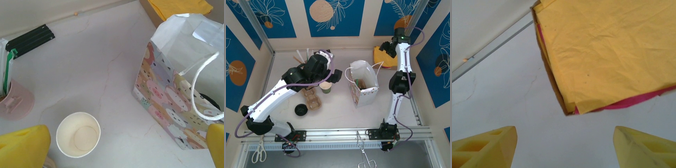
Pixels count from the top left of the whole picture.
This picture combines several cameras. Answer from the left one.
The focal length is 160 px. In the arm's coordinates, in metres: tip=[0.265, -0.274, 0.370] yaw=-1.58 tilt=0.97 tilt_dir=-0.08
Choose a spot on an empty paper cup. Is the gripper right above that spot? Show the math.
Empty paper cup: at (78, 134)
Where the gripper would land: (113, 155)
Offset right in the picture ≈ -0.094 m
Offset up in the picture ≈ 0.048 m
Picture right, in the arm's axes = (cos(yaw), sin(yaw)) = (cos(-1.58), sin(-1.58)) = (-0.009, -1.000)
Picture up, in the arm's axes = (-sin(yaw), cos(yaw)) = (1.000, -0.009)
Move = offset right · picture right + offset up · picture up = -0.094 · (-0.009, -1.000) + 0.048 · (1.000, -0.009) = (0.049, 0.094) m
Target = tip + move = (0.265, -0.274) + (0.049, 0.094) = (0.314, -0.180) m
Distance to move = √(0.049² + 0.094²) = 0.106 m
Lined up (within 0.02 m)? 0.106 ≥ 0.02, so no
